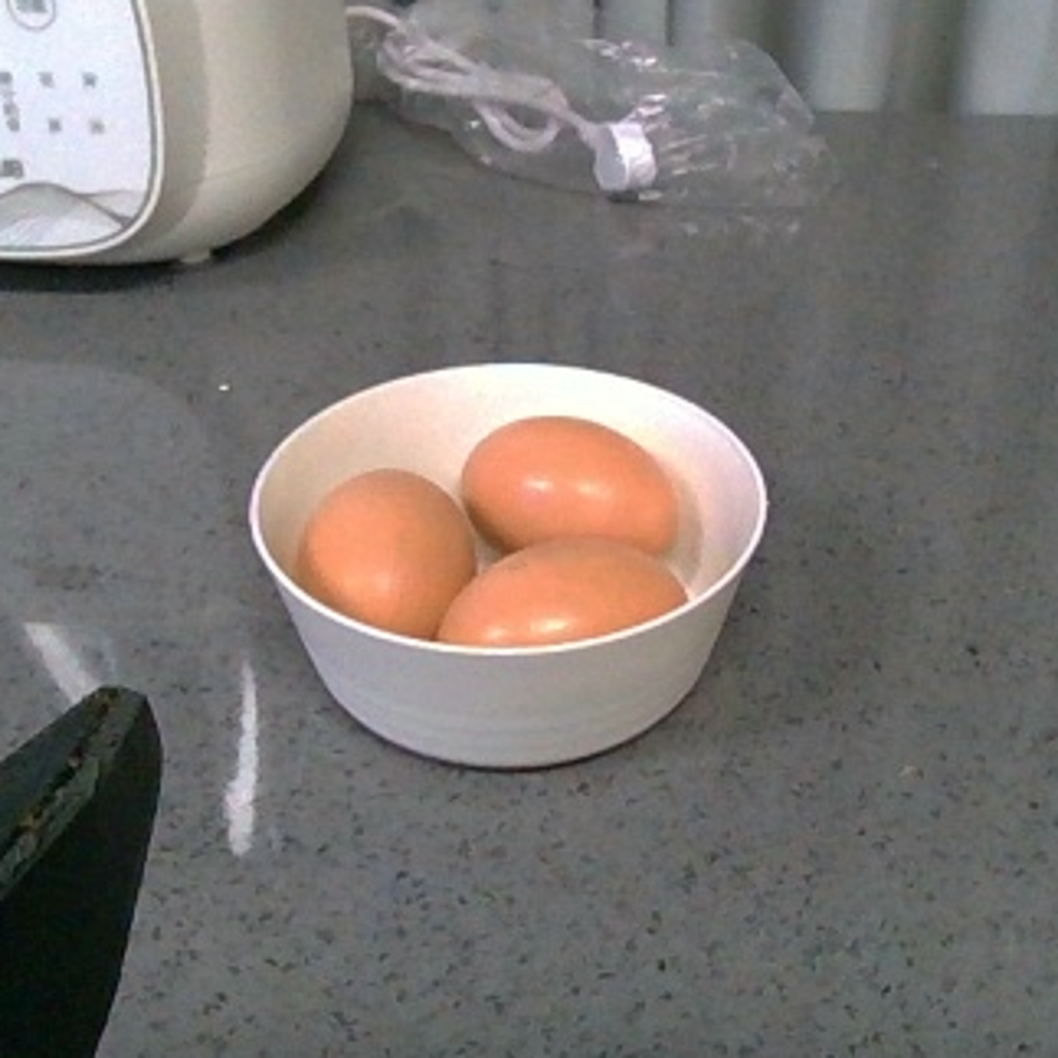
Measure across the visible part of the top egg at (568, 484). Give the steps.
Real size: about 5.2 cm
Opposite edges: (463, 484), (669, 484)
Size in the image = 669 - 463 = 206 px
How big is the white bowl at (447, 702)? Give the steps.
Real size: about 10.9 cm
Opposite edges: (266, 565), (745, 565)
Size in the image = 745 - 266 = 479 px
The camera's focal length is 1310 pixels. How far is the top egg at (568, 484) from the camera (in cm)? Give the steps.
Distance = focal length * real size / size in the image = 1310 * 5.2 / 206 = 33.1 cm
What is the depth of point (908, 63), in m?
0.73
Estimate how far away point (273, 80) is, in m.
0.50
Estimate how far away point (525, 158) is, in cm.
61.9
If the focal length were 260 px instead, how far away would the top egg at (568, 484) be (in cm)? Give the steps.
Distance = focal length * real size / size in the image = 260 * 5.2 / 206 = 6.6 cm
